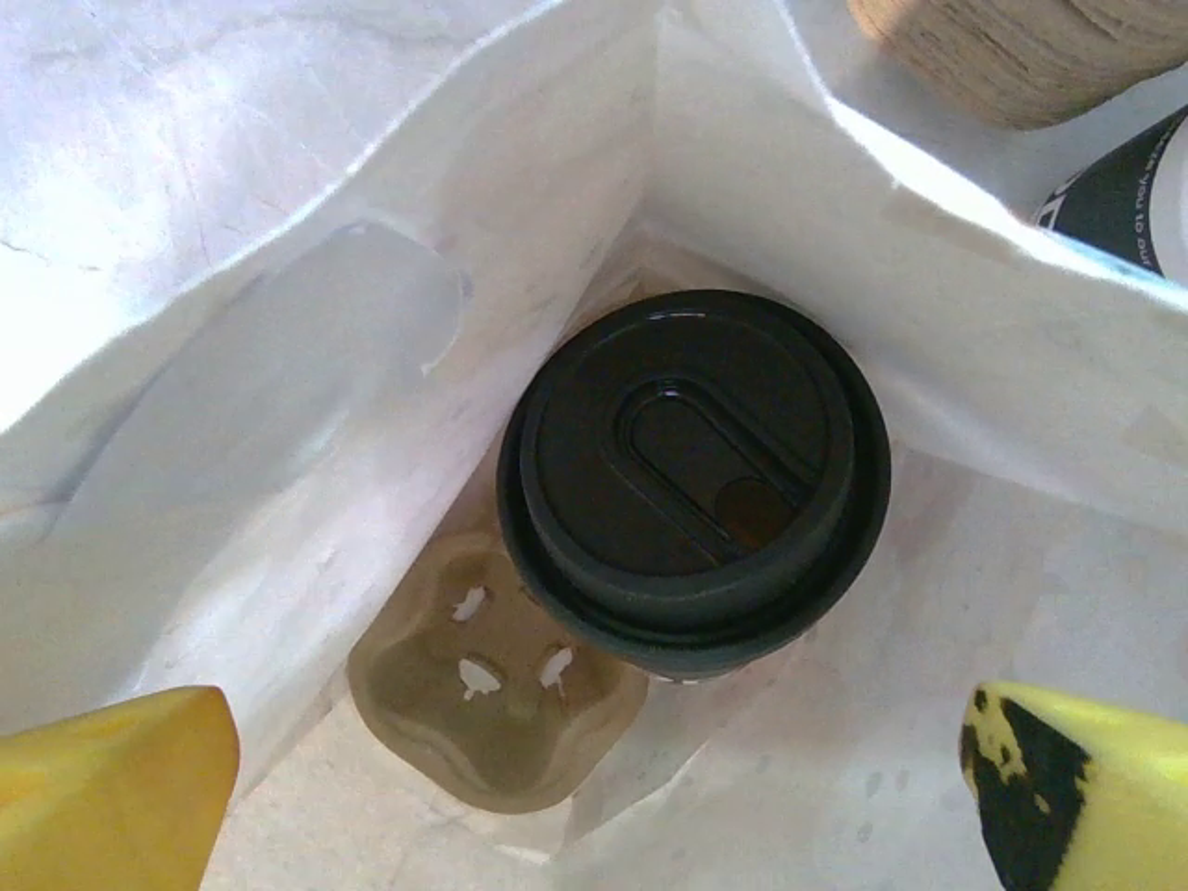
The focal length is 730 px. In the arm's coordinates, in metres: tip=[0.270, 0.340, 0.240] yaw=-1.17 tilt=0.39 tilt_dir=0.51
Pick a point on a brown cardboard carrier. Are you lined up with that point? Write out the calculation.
Brown cardboard carrier: pixel (487, 702)
Spot straight below the gripper: (617, 493)
Error right in the image ~ -0.054 m
Error up in the image ~ -0.085 m
Image right, in the arm's axes = (cos(yaw), sin(yaw)) = (cos(-1.17), sin(-1.17)) = (0.390, -0.921)
Image up, in the arm's axes = (-sin(yaw), cos(yaw)) = (0.921, 0.390)
Move = error right * image right + error up * image up = -0.054 * (0.390, -0.921) + (-0.085) * (0.921, 0.390) = (-0.099, 0.017) m
New position = tip + move = (0.270, 0.340) + (-0.099, 0.017) = (0.171, 0.357) m
Length of the move = sqrt((-0.099)**2 + 0.017**2) = 0.100 m
Lined up (within 0.02 m)? 0.100 >= 0.02, so no
